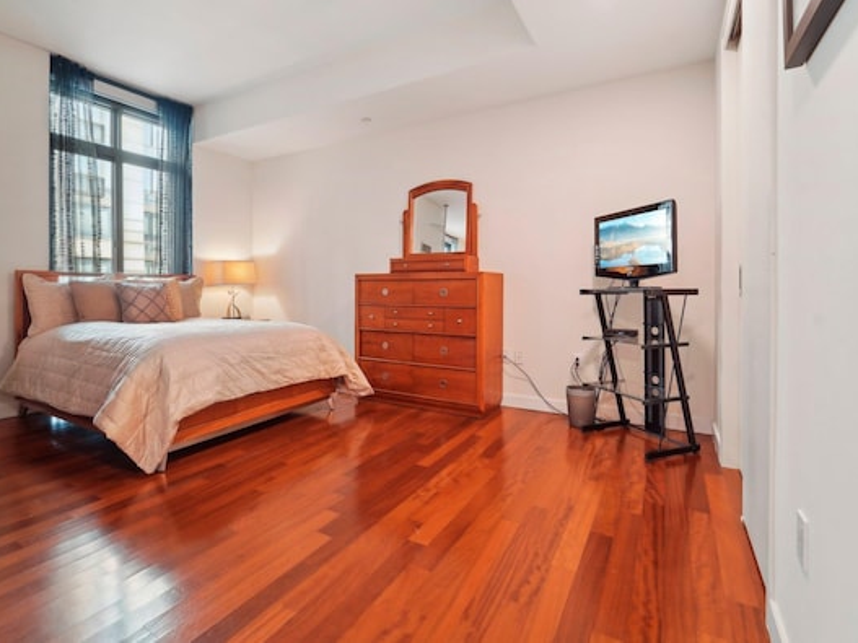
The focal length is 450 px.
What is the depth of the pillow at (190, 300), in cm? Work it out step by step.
Edge pixels: (189, 276), (196, 318)
Actual span ≈ 37.8 cm
Span in the image = √((196 − 189)² + (318 − 276)²) = 43 px
Distance from the camera = focal length × actual span ÷ span in the image = 450 × 37.8 ÷ 43 = 395.6 cm
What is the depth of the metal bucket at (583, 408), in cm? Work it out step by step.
Edge pixels: (582, 383), (582, 428)
Actual span ≈ 29.7 cm
Span in the image = 428 − 383 = 45 px
Distance from the camera = focal length × actual span ÷ span in the image = 450 × 29.7 ÷ 45 = 297.0 cm
